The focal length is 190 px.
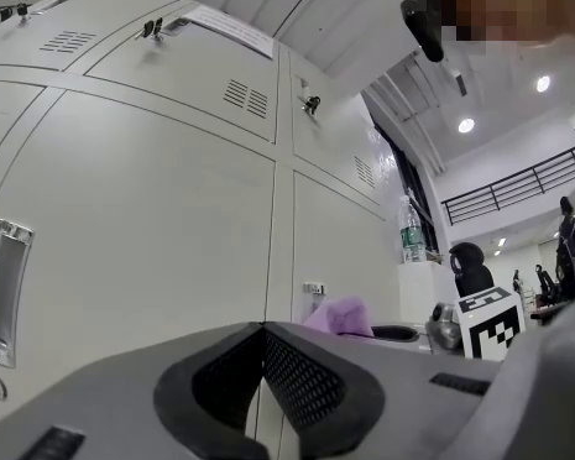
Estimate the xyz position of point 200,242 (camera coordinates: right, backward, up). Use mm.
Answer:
(-74, -148, -11)

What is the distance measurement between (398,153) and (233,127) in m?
5.57

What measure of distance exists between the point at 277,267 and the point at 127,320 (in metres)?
0.14

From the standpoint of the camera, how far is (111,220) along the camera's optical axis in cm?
10.6

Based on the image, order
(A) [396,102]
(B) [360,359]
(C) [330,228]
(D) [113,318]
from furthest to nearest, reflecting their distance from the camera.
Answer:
(A) [396,102]
(C) [330,228]
(D) [113,318]
(B) [360,359]

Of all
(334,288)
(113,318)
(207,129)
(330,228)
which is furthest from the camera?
(330,228)

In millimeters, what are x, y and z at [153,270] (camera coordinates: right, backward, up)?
(-100, -119, -32)

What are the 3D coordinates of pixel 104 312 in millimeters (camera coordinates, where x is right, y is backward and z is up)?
(-125, -88, -60)

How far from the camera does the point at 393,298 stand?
0.34 meters

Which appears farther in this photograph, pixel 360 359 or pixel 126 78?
pixel 126 78

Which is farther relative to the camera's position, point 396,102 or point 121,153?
point 396,102

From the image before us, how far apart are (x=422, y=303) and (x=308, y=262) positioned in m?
0.32

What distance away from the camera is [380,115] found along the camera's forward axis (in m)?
3.70

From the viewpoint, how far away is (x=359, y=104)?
7.721ft

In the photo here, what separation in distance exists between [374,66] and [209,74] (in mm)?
1466

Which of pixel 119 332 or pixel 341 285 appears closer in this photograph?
pixel 119 332

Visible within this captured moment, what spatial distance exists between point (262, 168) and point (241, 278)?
0.13 metres

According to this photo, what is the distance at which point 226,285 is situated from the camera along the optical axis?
15.3cm

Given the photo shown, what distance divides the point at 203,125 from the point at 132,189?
0.11m

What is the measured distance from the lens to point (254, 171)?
0.677 ft

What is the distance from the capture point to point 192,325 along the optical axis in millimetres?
126

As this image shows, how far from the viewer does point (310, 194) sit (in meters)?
0.26

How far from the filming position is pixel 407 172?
4365mm
